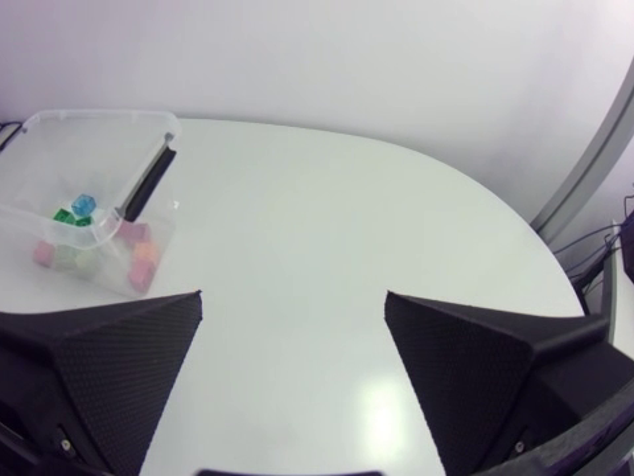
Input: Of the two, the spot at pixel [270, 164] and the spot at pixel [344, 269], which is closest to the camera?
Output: the spot at pixel [344, 269]
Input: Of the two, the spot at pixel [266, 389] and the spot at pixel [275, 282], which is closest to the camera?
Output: the spot at pixel [266, 389]
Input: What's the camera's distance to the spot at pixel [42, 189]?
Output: 33 cm
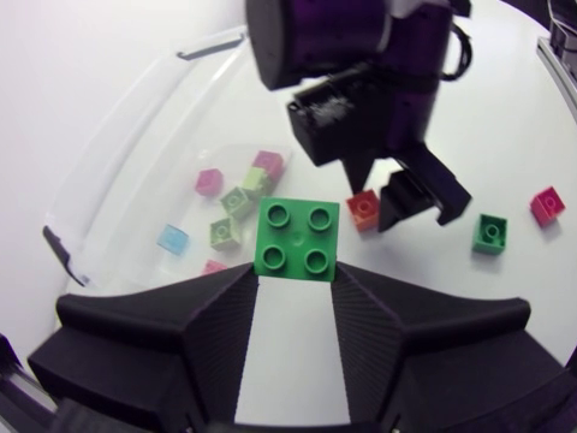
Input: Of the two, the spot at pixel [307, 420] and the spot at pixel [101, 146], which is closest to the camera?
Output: the spot at pixel [307, 420]
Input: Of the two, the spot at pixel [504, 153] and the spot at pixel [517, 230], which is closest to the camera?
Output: the spot at pixel [517, 230]
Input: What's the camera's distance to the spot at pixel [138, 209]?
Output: 15 cm
